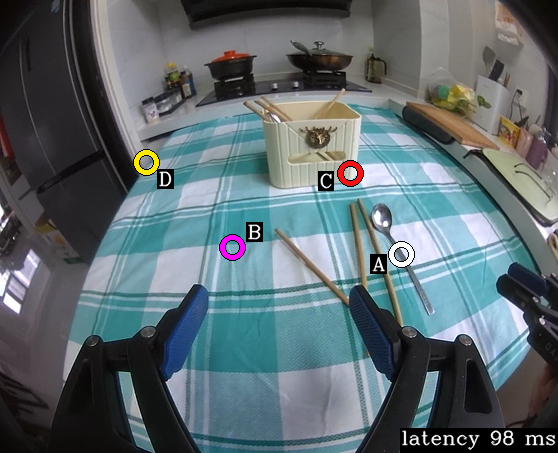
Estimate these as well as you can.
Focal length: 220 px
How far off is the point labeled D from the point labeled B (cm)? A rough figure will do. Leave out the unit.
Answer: 73
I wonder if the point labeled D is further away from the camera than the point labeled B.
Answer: yes
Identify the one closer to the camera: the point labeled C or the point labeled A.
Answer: point labeled A
